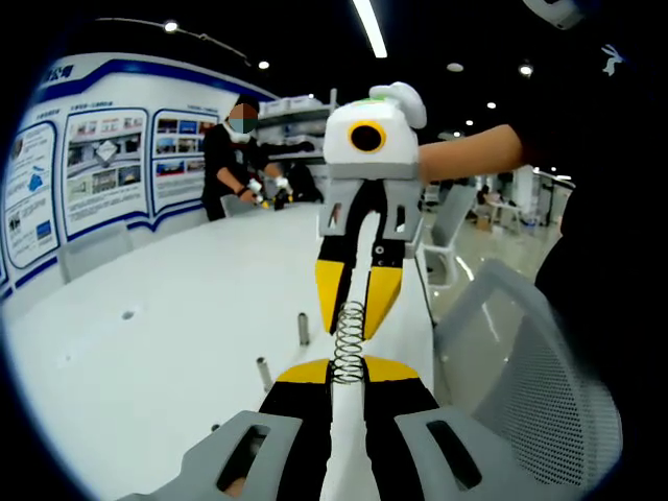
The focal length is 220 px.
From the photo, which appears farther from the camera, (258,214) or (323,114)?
(323,114)

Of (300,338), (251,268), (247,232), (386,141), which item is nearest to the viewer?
(386,141)

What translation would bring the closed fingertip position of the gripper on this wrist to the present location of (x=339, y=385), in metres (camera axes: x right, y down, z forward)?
(-0.004, 0.109, 0.136)

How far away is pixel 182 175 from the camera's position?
1831mm

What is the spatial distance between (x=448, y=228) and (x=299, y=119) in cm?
235.7

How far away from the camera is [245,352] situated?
0.295 m

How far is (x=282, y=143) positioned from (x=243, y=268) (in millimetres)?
2291

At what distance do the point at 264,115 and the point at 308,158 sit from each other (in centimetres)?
87.1

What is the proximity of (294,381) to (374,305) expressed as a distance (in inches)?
2.72

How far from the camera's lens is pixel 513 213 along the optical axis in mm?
3944

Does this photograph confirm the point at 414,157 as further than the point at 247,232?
No

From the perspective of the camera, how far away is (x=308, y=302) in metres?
0.438

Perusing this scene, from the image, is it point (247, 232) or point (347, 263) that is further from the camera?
point (247, 232)

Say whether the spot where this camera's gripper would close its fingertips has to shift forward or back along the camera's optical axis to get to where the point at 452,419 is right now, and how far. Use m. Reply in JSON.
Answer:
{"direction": "back", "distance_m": 0.068}

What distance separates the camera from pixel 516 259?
96.82 inches

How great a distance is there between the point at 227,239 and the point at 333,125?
830 mm

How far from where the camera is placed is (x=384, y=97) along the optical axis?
14.8 centimetres

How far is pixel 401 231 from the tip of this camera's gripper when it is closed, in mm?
92

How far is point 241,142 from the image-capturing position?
131.0cm

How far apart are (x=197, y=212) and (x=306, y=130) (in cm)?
193.7

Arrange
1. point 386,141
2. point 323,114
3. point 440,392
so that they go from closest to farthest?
point 386,141 < point 440,392 < point 323,114

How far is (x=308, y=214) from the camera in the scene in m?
1.345

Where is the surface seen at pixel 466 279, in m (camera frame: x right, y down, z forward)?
(1.259, 0.235, 1.952)

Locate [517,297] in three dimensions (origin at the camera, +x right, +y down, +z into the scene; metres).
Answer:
(0.226, 0.054, 0.212)

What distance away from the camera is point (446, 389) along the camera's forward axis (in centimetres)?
24.2

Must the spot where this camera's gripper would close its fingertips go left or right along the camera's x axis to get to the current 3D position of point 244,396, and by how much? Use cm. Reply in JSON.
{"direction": "left", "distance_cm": 12.3}

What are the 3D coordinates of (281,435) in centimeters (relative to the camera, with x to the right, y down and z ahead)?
(-1.7, 5.1, 4.6)
